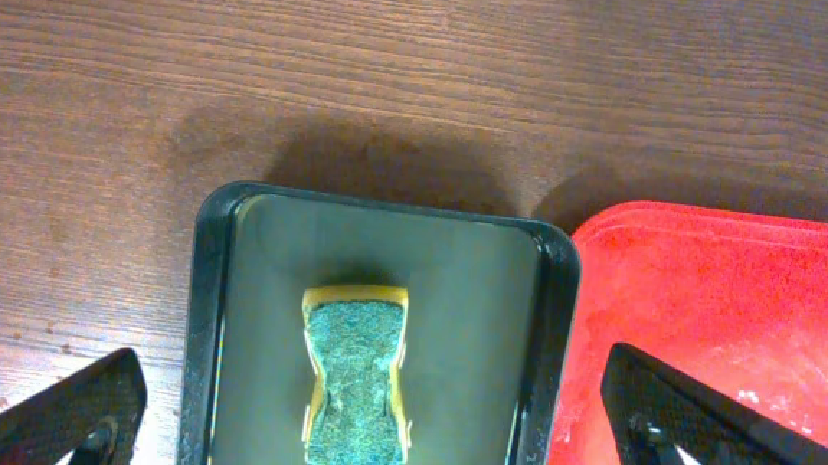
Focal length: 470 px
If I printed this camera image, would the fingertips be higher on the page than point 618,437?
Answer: yes
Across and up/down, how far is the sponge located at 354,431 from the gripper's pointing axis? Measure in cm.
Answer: 1.1 to the left and 14.1 down
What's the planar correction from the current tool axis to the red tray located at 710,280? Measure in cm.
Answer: 19.0 to the right and 8.1 down
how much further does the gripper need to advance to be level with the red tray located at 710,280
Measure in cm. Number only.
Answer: 14.8
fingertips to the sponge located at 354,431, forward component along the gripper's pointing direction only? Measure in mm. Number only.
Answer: 97
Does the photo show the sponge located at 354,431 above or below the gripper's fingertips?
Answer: below
